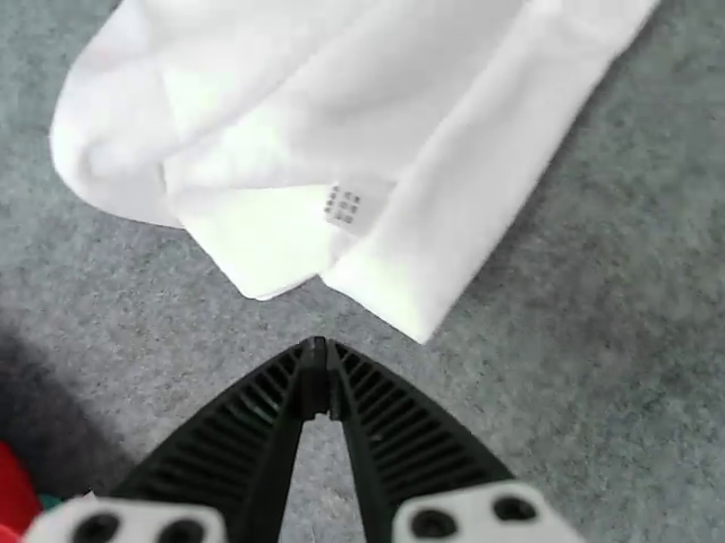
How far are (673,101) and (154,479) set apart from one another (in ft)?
0.666

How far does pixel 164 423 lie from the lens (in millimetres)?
219

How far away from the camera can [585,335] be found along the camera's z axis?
19.9cm

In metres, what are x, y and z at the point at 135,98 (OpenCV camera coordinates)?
(-0.082, -0.064, 0.197)

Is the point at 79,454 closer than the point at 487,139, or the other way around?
the point at 487,139

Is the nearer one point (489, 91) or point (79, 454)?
point (489, 91)

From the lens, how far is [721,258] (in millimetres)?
191

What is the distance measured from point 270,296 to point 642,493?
0.168 metres

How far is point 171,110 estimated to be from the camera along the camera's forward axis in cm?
19.5

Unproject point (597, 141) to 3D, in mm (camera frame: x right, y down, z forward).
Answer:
(91, -46, 189)

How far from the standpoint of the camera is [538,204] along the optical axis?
0.194 meters

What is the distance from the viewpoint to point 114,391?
0.219m

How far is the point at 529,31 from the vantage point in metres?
0.185

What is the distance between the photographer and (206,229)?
0.669 ft

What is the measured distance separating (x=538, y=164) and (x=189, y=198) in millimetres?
134

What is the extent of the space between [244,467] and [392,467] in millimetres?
25

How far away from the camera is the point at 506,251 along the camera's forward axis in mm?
197

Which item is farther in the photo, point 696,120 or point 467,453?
point 696,120

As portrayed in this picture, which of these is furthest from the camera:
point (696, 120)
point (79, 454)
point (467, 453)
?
point (79, 454)

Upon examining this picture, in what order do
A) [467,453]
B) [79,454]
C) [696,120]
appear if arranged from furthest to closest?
1. [79,454]
2. [696,120]
3. [467,453]

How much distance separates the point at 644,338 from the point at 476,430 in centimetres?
7.3

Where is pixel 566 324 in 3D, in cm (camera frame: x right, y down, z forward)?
(8.4, 2.2, 19.9)

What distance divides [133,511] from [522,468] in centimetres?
17.6
